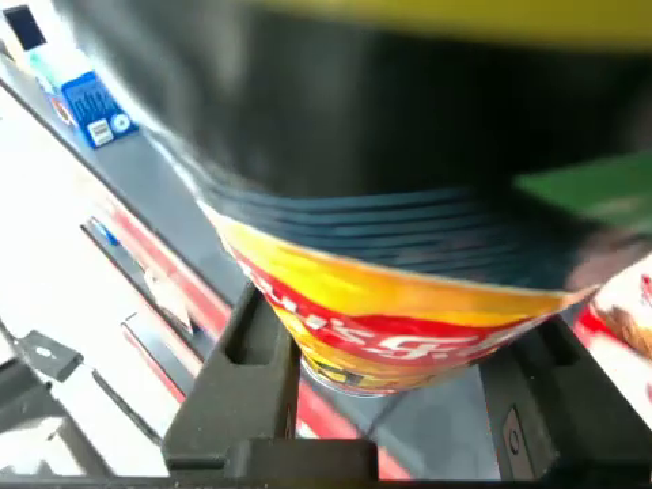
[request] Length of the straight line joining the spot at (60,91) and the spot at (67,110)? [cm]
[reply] about 2.3 cm
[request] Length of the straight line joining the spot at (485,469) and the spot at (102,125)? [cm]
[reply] about 56.0 cm
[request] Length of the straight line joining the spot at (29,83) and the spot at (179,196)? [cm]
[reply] about 37.6 cm
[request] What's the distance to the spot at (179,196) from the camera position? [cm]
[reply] about 49.2 cm
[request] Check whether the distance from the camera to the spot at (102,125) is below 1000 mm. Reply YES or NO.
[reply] YES
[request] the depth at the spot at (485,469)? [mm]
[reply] about 330 mm
